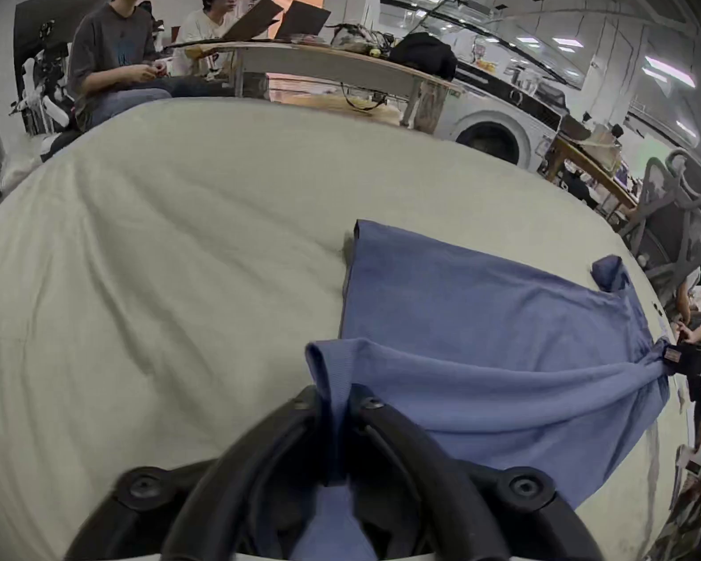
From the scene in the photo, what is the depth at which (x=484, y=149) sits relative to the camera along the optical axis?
98.6 centimetres

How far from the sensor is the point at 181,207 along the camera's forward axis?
0.729 ft

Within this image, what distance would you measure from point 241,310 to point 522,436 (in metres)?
0.235

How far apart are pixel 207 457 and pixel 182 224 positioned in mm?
206

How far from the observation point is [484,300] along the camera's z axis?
0.221 meters

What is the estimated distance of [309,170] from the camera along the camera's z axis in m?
0.324

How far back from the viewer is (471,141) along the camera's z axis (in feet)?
3.190

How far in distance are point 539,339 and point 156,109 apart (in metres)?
0.950

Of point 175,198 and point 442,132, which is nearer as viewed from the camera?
point 175,198

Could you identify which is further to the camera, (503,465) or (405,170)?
(405,170)

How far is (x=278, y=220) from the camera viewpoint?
9.46 inches

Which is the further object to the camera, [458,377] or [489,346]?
[489,346]

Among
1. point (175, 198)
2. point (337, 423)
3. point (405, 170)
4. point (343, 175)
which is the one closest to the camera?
point (337, 423)

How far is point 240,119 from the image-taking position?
435mm

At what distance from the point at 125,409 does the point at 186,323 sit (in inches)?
3.00

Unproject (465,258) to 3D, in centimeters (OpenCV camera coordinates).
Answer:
(12.2, -2.2, 25.1)

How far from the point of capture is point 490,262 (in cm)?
25.9

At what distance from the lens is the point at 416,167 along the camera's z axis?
1.369 ft

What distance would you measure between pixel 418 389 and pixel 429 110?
1168mm

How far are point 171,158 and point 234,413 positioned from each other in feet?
1.209

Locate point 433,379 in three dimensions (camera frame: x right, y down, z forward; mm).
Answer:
(52, 61, 145)

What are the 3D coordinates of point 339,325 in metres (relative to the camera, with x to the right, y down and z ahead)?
(-0.008, 0.033, 0.182)

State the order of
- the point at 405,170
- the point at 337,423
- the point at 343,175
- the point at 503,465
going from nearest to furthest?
the point at 337,423 → the point at 503,465 → the point at 343,175 → the point at 405,170
